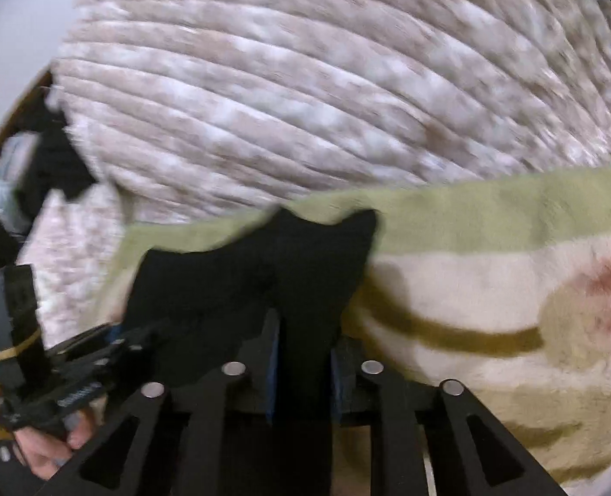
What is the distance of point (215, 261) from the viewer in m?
0.191

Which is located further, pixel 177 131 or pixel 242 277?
pixel 177 131

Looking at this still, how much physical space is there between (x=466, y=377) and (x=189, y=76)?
334 mm

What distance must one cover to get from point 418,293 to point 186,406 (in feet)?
0.440

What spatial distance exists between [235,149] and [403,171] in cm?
16.6

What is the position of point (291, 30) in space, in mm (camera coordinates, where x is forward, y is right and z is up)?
(167, -10, 180)

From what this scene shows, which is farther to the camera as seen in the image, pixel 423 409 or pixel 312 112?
pixel 312 112

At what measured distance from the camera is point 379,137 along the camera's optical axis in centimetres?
20.5

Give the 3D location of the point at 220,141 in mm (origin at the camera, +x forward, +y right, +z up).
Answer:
(251, -88, 111)

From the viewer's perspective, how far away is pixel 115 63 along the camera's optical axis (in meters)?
0.212

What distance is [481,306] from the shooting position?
12.5 cm

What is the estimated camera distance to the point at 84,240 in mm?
326

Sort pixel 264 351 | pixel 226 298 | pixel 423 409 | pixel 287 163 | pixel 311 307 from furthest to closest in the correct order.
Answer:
1. pixel 287 163
2. pixel 226 298
3. pixel 311 307
4. pixel 264 351
5. pixel 423 409

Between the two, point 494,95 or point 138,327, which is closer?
point 494,95

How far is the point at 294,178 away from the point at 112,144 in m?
0.282

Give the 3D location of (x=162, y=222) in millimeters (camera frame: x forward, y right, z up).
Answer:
(368, -219, 39)

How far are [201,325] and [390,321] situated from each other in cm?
11.8

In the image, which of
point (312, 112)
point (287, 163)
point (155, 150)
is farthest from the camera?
point (155, 150)

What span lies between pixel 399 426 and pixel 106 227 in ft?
1.593

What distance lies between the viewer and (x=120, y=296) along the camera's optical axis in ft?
0.990

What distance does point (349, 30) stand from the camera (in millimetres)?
154

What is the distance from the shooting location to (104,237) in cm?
36.0

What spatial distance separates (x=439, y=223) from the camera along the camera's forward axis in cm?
16.6
